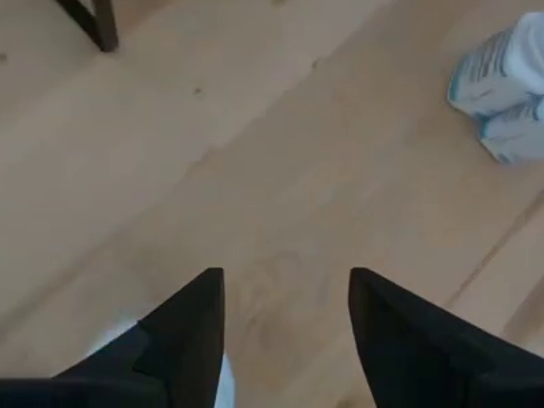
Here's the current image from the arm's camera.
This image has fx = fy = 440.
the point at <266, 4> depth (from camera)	30 cm
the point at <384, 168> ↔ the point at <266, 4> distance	14 cm
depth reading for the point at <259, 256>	29 cm
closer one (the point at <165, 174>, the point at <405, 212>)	The point at <165, 174>
